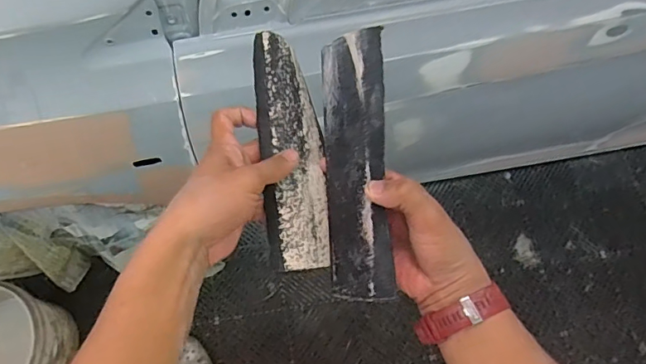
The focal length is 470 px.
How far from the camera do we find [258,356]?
1409 millimetres

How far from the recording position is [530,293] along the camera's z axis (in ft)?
5.017

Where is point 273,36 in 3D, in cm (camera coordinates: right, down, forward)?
(-4.9, -14.2, 45.4)

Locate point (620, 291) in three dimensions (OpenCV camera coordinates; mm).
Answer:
(909, 333, 1539)

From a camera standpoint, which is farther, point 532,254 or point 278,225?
point 532,254

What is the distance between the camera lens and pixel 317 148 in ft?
1.506

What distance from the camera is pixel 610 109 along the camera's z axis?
1183 mm

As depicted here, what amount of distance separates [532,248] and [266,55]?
4.457ft

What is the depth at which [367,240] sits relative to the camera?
1.323ft

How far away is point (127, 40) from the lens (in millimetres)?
626

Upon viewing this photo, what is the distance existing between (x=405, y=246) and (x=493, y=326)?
0.094m

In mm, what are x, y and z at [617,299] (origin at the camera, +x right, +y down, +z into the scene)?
(893, 356, 1531)

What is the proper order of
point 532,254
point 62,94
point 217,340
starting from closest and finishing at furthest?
point 62,94 < point 217,340 < point 532,254

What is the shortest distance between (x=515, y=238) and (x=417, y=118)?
888mm

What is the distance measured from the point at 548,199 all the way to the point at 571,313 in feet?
1.151

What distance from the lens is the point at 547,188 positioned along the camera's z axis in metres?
1.599

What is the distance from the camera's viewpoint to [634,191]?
1.613 metres

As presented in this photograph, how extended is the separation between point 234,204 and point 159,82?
0.389 meters

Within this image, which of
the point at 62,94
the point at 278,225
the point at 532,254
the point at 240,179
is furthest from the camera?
the point at 532,254

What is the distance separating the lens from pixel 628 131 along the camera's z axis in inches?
48.24

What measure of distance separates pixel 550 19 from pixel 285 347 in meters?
1.111

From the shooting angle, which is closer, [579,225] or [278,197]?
[278,197]

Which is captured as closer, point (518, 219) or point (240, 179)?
point (240, 179)
